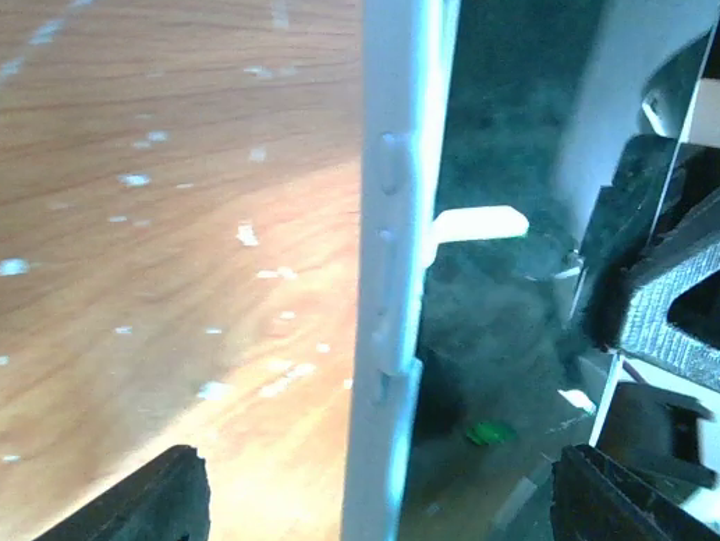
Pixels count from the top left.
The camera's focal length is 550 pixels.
the spot at pixel 71,211 depth value (centimetres): 13.5
the spot at pixel 48,190 camera depth (centimetres): 12.9
the spot at pixel 16,236 or the spot at pixel 230,156 farther away: spot at pixel 230,156
the spot at pixel 171,70 depth from viewpoint (centimetres): 16.2
